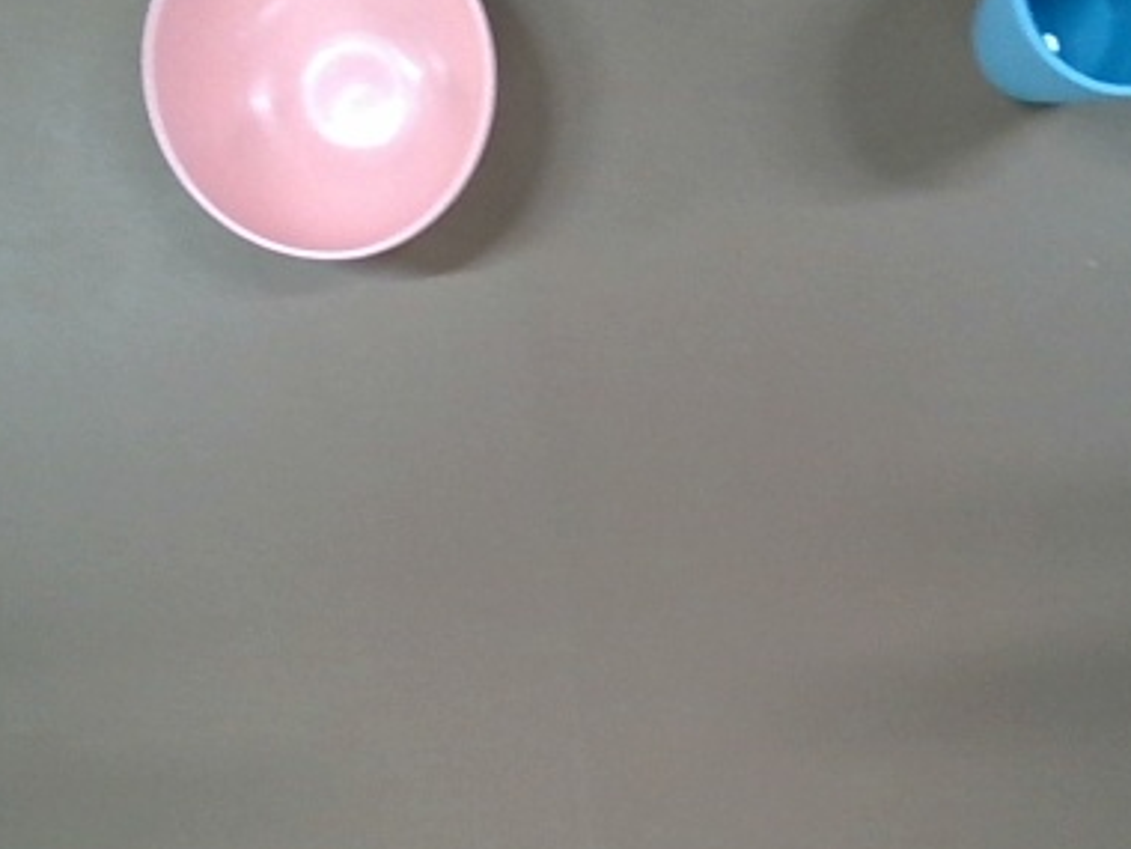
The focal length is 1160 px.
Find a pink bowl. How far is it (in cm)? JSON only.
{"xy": [316, 40], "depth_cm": 47.3}
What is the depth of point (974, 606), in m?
0.522
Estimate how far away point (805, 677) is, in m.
0.534
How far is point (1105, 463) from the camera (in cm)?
50.4
